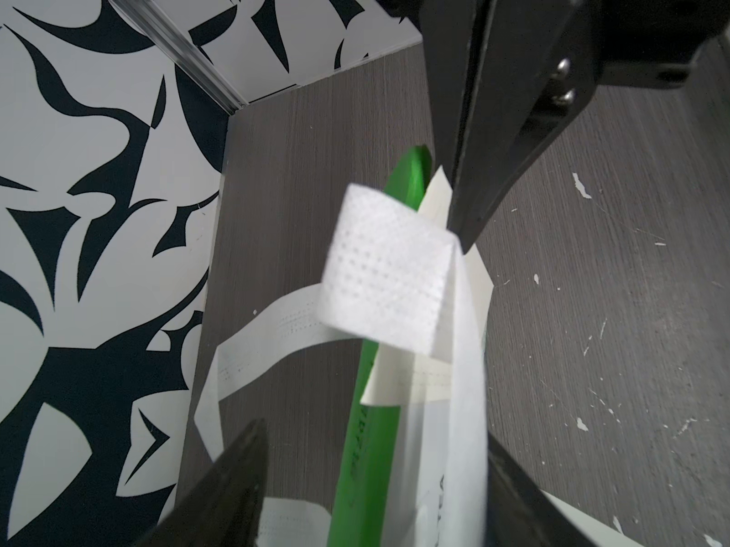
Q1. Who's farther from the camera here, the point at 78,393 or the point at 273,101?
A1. The point at 273,101

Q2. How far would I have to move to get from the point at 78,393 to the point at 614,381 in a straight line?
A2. 23.0 inches

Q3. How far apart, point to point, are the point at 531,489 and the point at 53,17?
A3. 25.4 inches

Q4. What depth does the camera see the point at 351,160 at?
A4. 18.6 inches

